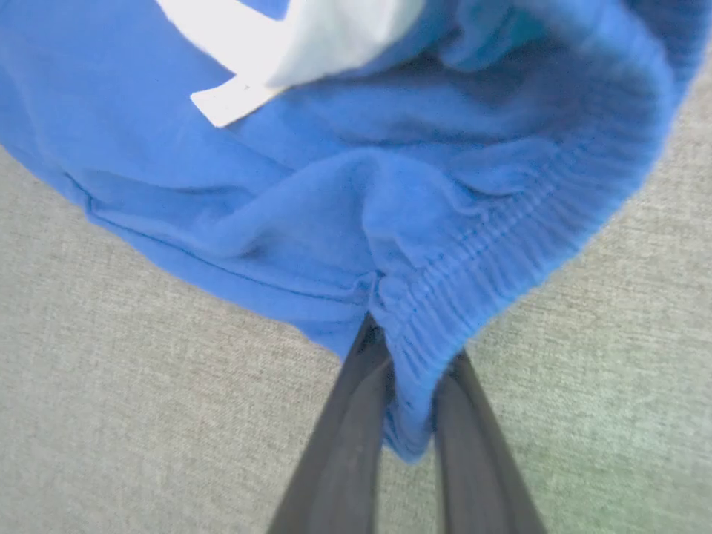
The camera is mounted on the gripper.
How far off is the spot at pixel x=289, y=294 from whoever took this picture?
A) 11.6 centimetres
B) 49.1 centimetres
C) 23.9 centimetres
A

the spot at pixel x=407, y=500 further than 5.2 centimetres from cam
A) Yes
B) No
A

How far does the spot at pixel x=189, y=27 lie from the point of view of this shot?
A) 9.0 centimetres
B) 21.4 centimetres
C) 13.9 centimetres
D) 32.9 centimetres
C

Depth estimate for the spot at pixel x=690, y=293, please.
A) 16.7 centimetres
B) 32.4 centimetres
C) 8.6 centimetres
C

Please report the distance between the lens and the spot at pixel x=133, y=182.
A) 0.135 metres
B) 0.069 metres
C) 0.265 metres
A

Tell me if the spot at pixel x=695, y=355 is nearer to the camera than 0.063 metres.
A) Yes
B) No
B

